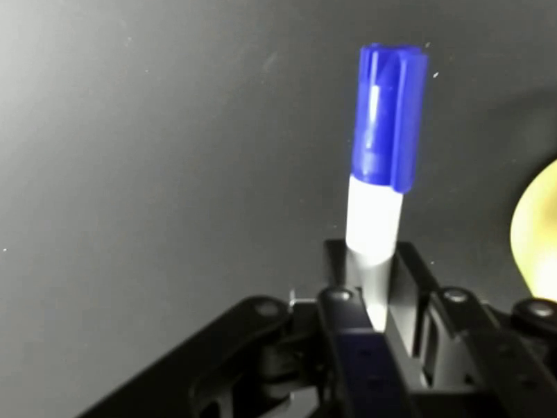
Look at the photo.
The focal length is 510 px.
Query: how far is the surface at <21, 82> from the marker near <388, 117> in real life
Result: The Euclidean distance from the marker near <388, 117> to the surface at <21, 82> measures 179 mm.
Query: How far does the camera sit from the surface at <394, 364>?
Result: In camera coordinates, the surface at <394, 364> has a depth of 94 mm.
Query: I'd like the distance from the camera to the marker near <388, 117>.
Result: Seen from the camera, the marker near <388, 117> lies at a depth of 138 mm.
